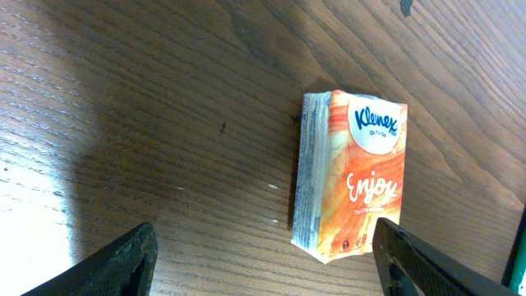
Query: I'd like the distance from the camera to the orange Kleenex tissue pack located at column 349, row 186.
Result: about 11.5 centimetres
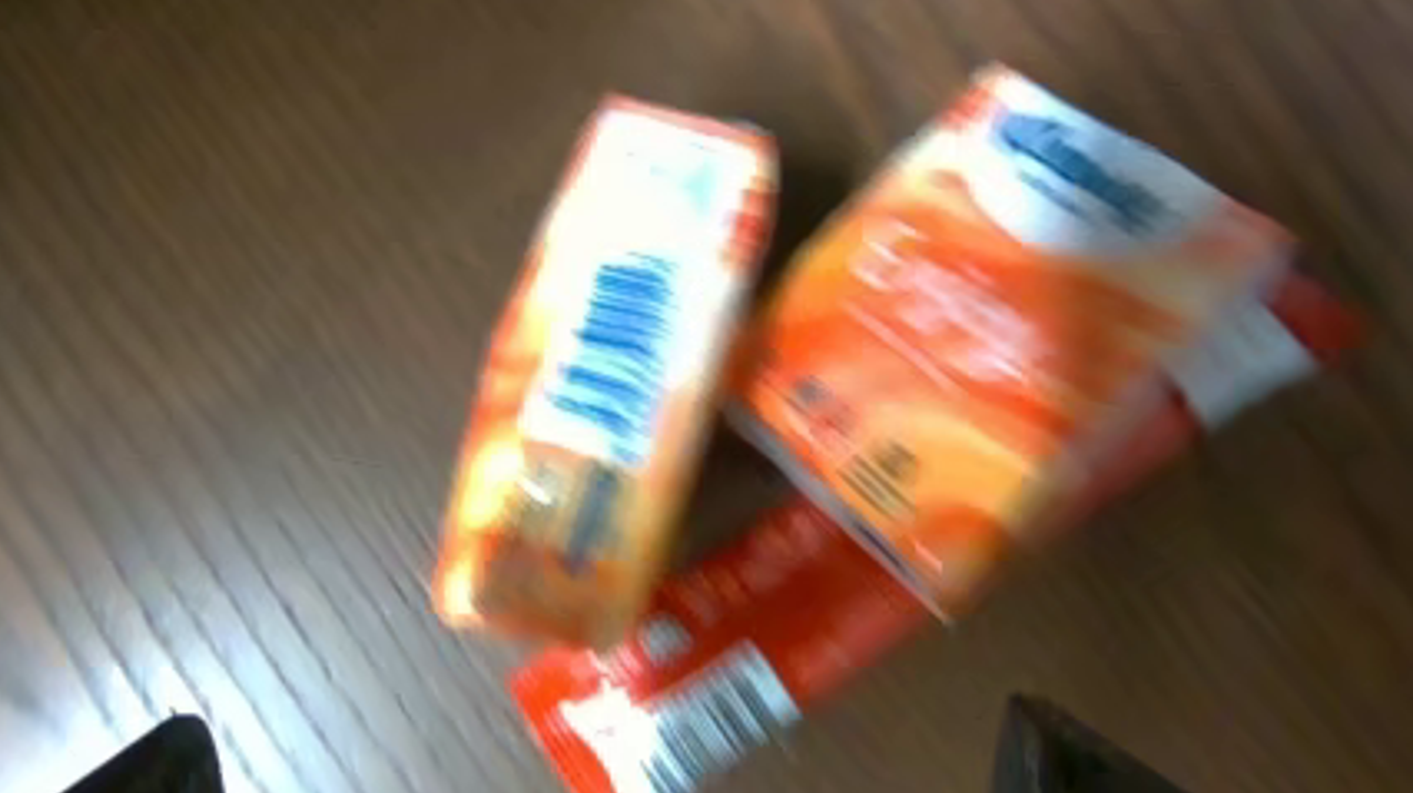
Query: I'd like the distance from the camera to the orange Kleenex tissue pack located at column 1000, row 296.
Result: about 16.0 centimetres
